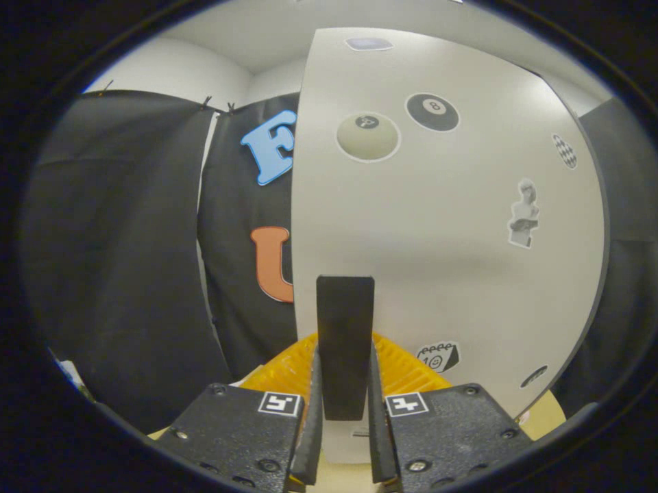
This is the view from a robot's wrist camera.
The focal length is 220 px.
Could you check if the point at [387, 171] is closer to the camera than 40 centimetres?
Yes.
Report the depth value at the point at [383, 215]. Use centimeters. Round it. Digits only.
16
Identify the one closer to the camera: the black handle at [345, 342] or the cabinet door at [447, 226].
black handle
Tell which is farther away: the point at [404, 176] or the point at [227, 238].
point at [227, 238]
